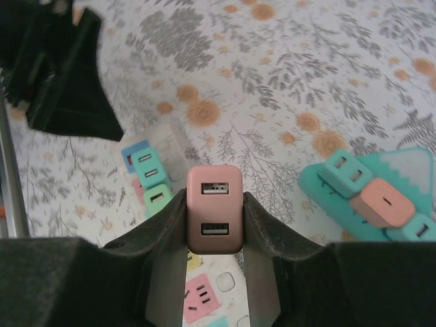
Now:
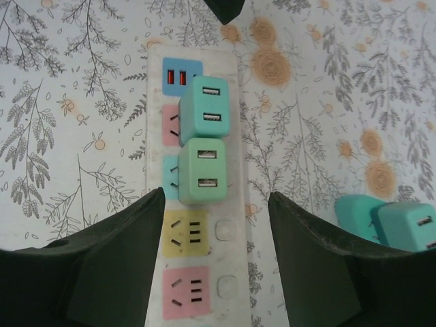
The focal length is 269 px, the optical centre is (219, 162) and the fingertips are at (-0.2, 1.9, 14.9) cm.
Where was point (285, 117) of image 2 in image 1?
[228, 141]
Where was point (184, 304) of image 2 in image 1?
[198, 307]
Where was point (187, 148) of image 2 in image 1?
[144, 200]
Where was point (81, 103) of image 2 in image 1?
[87, 205]
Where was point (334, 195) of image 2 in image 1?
[294, 176]
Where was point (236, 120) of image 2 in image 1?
[184, 164]
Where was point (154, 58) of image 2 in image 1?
[117, 153]
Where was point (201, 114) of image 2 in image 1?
[143, 175]
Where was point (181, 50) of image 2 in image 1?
[131, 139]
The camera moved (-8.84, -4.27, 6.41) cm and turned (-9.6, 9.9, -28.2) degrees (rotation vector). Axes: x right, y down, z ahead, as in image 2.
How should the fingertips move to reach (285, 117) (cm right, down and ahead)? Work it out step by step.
Same point in image 1: (228, 141)
Lens distortion: small
Corrected for the turn = (228, 141) rotated by (9.6, -9.9, 28.2) degrees = (203, 92)
Shift in x = 203 - 285 = -82 px
Pixels from centre = 203 - 219 = -16 px
Depth = (focal length * move right - pixels from centre * move ahead) / shift = (269 * (-8.84) - (-16) * 6.41) / (-82) = (-2377.96 - (-102.56)) / (-82) = -2275.4 / (-82) = 27.7 cm
Right of the camera = (x - centre x) * depth / focal length = (285 - 219) * 27.7 / 269 = 6.8 cm
Down from the camera = (y - centre y) * depth / focal length = (117 - 162) * 27.7 / 269 = -4.6 cm
Offset = (right, down, depth) - fingertips = (6.8, -4.6, 27.7) - (-0.2, 1.9, 14.9) = (7.0, -6.5, 12.8) cm
Would closing now pinch that exact spot? no
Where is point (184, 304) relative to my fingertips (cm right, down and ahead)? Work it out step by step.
Same point in image 1: (198, 307)
Lens distortion: small
Corrected for the turn = (198, 307) rotated by (9.6, -9.9, 28.2) degrees = (100, 223)
Shift in x = 100 - 184 = -84 px
Pixels from centre = 100 - 219 = -119 px
Depth = (focal length * move right - pixels from centre * move ahead) / shift = (269 * (-8.84) - (-119) * 6.41) / (-84) = (-2377.96 - (-762.79)) / (-84) = -1615.17 / (-84) = 19.2 cm
Right of the camera = (x - centre x) * depth / focal length = (184 - 219) * 19.2 / 269 = -2.5 cm
Down from the camera = (y - centre y) * depth / focal length = (304 - 162) * 19.2 / 269 = 10.1 cm
Offset = (right, down, depth) - fingertips = (-2.5, 10.1, 19.2) - (-0.2, 1.9, 14.9) = (-2.3, 8.2, 4.3) cm
Would closing now pinch that exact spot? no
